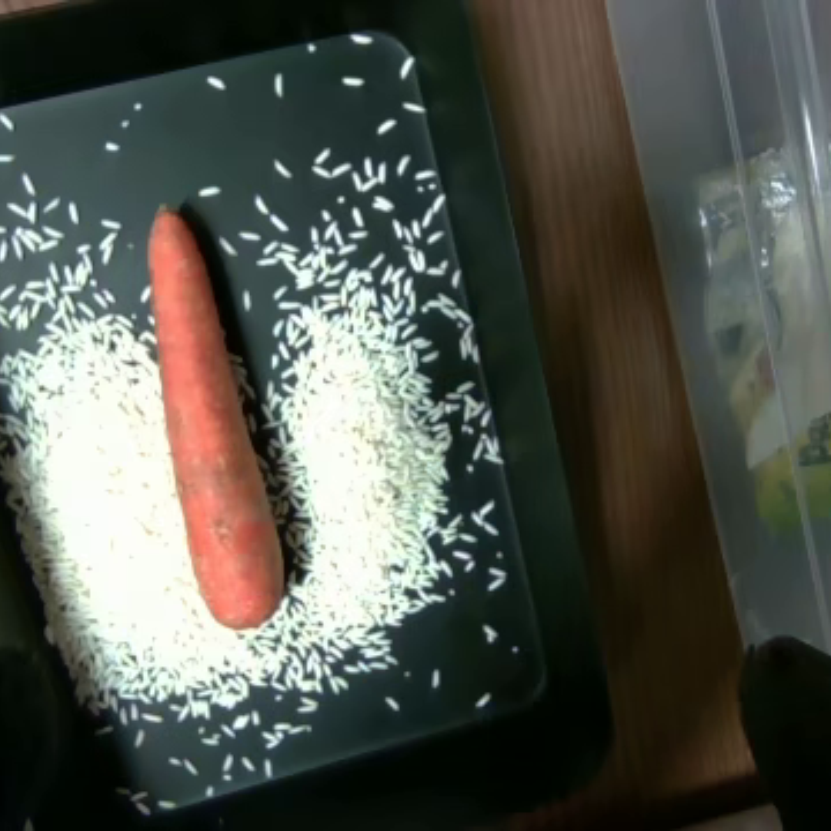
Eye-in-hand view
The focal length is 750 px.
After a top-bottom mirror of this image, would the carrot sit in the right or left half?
Left.

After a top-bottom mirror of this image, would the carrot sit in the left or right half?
Left.

